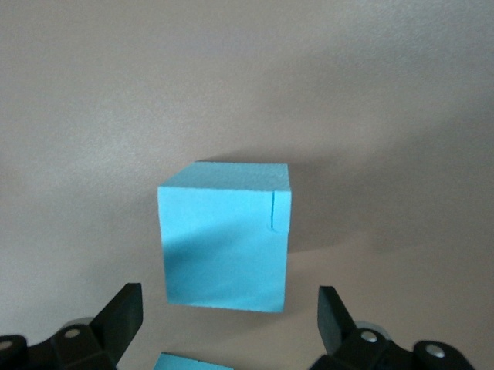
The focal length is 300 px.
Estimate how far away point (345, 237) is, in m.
0.192
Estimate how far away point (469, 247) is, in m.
0.186
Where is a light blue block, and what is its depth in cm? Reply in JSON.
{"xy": [225, 211], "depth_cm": 13.2}
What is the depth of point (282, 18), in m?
0.162
